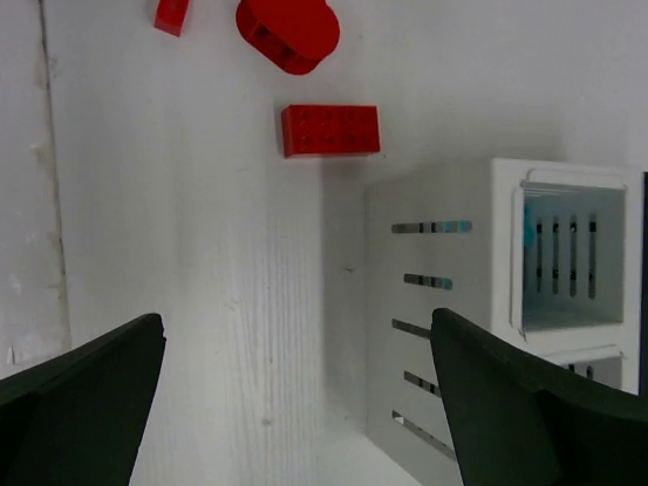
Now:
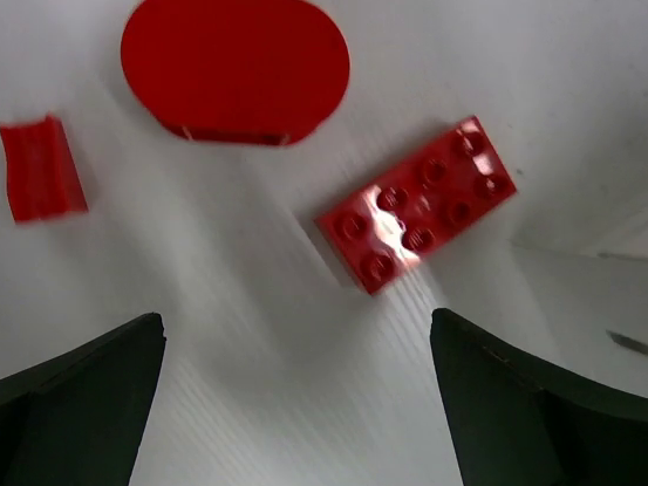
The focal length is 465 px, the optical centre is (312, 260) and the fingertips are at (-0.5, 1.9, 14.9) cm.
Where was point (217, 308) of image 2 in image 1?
[212, 125]
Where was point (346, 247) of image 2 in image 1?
[293, 123]
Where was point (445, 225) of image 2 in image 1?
[342, 141]
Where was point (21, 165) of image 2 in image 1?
out of view
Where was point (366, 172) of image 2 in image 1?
[316, 103]
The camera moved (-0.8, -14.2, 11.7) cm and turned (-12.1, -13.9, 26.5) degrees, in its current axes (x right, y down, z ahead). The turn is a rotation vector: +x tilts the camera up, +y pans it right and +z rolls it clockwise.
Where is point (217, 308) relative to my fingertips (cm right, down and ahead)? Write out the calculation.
In image 1: (212, 125)
Lens distortion: small
Corrected for the turn = (212, 125) rotated by (12.1, 13.9, -26.5) degrees = (245, 58)
Disparity in y = 58 - 308 = -250 px
Pixels from centre = 58 - 260 = -202 px
Depth = (focal length × move down - pixels from centre × move ahead) / disparity = (465 × (-14.2) - (-202) × 11.7) / (-250) = (-6603 - (-2363.4)) / (-250) = -4239.6 / (-250) = 17.0 cm
Right of the camera = (x - centre x) × depth / focal length = (217 - 312) × 17.0 / 465 = -3.5 cm
Down from the camera = (y - centre y) × depth / focal length = (308 - 260) × 17.0 / 465 = 1.8 cm
Offset = (right, down, depth) - fingertips = (-3.5, 1.8, 17.0) - (-0.5, 1.9, 14.9) = (-3.0, -0.1, 2.1) cm
Between the fingers? maybe
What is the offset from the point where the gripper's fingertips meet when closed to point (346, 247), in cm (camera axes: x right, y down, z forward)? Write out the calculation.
In image 1: (293, 123)
Lens distortion: small
Corrected for the turn = (293, 123) rotated by (12.1, 13.9, -26.5) degrees = (317, 9)
Disparity in y = 9 - 247 = -238 px
Pixels from centre = 9 - 260 = -251 px
Depth = (focal length × move down - pixels from centre × move ahead) / disparity = (465 × (-14.2) - (-251) × 11.7) / (-238) = (-6603 - (-2936.7)) / (-238) = -3666.3 / (-238) = 15.4 cm
Right of the camera = (x - centre x) × depth / focal length = (346 - 312) × 15.4 / 465 = 1.1 cm
Down from the camera = (y - centre y) × depth / focal length = (247 - 260) × 15.4 / 465 = -0.4 cm
Offset = (right, down, depth) - fingertips = (1.1, -0.4, 15.4) - (-0.5, 1.9, 14.9) = (1.6, -2.3, 0.5) cm
Between the fingers? no
